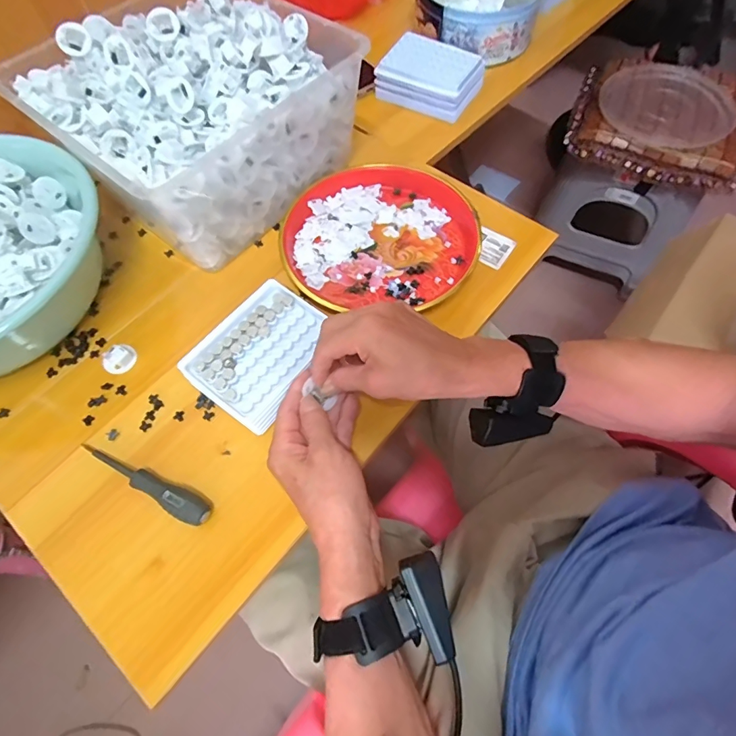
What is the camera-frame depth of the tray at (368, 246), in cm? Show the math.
Edges: (280, 237), (481, 237)
Physical size parallel to the image plane ≈ 23.3 cm
Apparent size = 481 − 280 = 201 px
Focal length ≈ 440 px
Depth = focal length × physical size ÷ apparent size = 440 × 23.3 ÷ 201 = 51.0 cm
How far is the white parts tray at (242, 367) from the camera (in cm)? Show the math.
Edges: (300, 297), (216, 404)
Physical size parallel to the image plane ≈ 13.6 cm
Apparent size = √((300 − 216)² + (404 − 297)²) = 136 px
Depth = focal length × physical size ÷ apparent size = 440 × 13.6 ÷ 136 = 44.0 cm
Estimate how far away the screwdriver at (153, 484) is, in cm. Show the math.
Edges: (85, 444), (209, 519)
Physical size parallel to the image plane ≈ 12.8 cm
Apparent size = √((209 − 85)² + (519 − 444)²) = 145 px
Depth = focal length × physical size ÷ apparent size = 440 × 12.8 ÷ 145 = 38.8 cm
